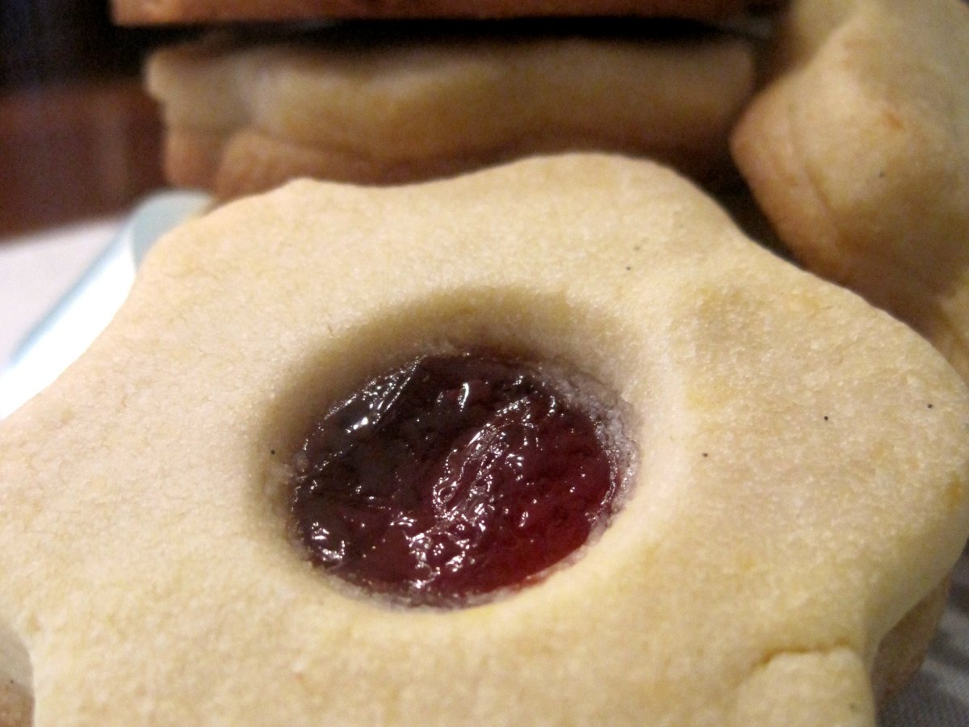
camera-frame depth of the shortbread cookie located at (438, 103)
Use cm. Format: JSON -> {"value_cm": 10.4}
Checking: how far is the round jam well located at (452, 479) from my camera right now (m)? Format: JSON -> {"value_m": 0.082}
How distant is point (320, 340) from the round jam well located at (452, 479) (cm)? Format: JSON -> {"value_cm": 1.3}
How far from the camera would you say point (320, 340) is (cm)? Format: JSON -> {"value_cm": 8.6}
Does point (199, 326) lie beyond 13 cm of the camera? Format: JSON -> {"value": false}
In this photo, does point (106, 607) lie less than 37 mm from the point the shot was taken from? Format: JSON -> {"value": false}
